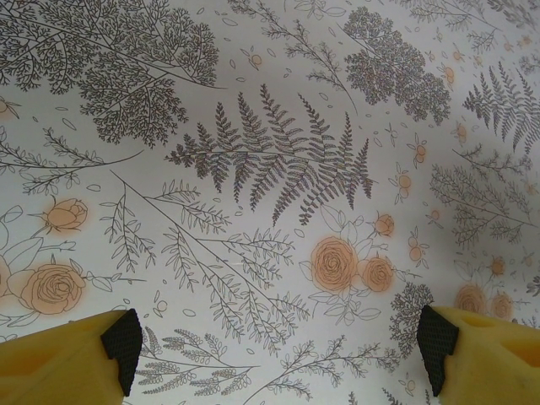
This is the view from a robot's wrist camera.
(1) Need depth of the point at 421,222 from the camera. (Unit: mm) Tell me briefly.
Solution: Along the camera's viewing axis, the point at 421,222 is 281 mm out.
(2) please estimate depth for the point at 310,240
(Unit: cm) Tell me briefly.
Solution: The distance from the camera to the point at 310,240 is 23.7 cm.
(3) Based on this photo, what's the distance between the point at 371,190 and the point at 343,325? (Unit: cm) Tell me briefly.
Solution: The distance of the point at 371,190 from the point at 343,325 is about 10.6 cm.
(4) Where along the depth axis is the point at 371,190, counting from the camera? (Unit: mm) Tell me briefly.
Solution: Seen from the camera, the point at 371,190 lies at a depth of 265 mm.
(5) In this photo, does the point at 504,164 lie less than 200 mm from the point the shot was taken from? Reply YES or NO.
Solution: NO
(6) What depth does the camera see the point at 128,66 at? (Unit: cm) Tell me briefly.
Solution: The point at 128,66 is at a depth of 20.5 cm.
